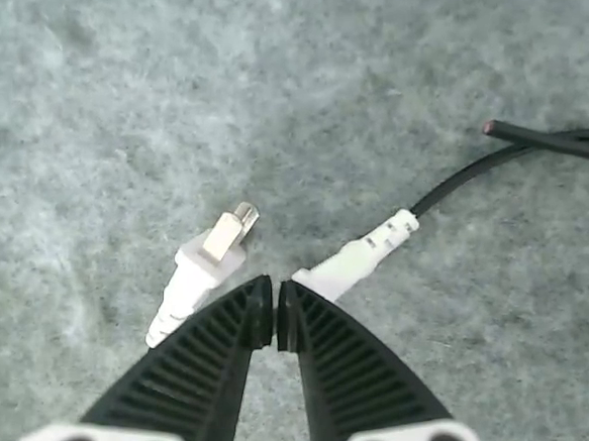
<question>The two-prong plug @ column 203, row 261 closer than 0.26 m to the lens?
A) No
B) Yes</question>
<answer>B</answer>
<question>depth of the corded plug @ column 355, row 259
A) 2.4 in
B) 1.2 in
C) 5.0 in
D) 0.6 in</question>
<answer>C</answer>
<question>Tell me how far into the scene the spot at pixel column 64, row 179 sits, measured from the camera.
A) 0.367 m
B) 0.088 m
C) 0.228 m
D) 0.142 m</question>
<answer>D</answer>
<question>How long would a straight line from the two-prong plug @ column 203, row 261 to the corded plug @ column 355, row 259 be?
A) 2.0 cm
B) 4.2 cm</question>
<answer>B</answer>
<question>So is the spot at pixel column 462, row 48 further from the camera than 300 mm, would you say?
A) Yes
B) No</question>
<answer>B</answer>
